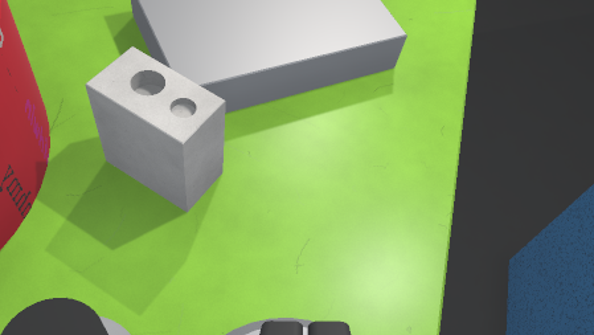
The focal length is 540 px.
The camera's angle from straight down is 35°.
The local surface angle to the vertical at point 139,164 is 0°.
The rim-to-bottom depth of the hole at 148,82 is 1 centimetre.
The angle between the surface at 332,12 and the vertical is 90°.
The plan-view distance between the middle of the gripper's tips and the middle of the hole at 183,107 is 15 centimetres.
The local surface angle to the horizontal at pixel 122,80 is 0°.
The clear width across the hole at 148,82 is 2 centimetres.
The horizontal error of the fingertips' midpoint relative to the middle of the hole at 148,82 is 17 centimetres.
